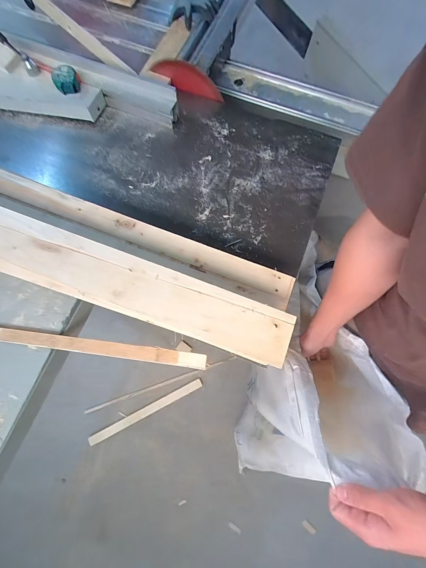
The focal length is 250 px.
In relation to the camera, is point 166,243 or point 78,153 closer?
point 166,243

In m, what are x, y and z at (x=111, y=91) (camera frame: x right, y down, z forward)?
(-0.283, -0.539, 0.702)

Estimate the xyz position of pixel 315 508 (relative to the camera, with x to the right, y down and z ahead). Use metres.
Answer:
(0.438, 0.956, 1.069)

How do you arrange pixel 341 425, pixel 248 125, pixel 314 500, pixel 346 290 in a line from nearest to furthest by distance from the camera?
pixel 346 290
pixel 341 425
pixel 248 125
pixel 314 500

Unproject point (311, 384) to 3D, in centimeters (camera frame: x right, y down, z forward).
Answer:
(17.5, 17.8, 44.5)

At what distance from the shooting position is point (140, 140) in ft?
2.351

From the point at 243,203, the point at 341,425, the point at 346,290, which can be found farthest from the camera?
the point at 243,203

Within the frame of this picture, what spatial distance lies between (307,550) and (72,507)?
0.984 metres

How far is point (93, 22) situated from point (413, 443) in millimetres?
1507

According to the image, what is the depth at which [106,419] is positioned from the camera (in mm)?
1182

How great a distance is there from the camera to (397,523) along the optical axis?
0.265m

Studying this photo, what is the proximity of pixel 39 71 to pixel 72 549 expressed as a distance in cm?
164.9

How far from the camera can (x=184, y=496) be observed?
3.613 ft

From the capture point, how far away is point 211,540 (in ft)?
3.407

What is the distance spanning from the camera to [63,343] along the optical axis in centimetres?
53.0

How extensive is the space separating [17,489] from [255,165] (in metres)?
1.521

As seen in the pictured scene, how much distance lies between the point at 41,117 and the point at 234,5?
697 mm

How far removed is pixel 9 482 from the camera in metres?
1.026

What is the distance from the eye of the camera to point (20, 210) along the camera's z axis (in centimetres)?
51.9

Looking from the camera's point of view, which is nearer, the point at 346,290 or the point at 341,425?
the point at 346,290

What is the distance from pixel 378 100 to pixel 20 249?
6.200 feet

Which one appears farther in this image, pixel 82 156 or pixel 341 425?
pixel 82 156

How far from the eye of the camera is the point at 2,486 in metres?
1.016
